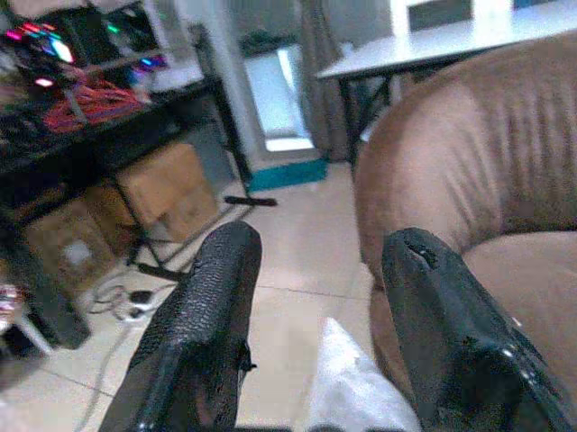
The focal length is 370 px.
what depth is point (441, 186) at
0.723 m
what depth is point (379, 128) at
0.769 m
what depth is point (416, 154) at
0.704 m
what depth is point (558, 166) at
0.728 m
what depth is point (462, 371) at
0.061 m
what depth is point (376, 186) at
0.687 m
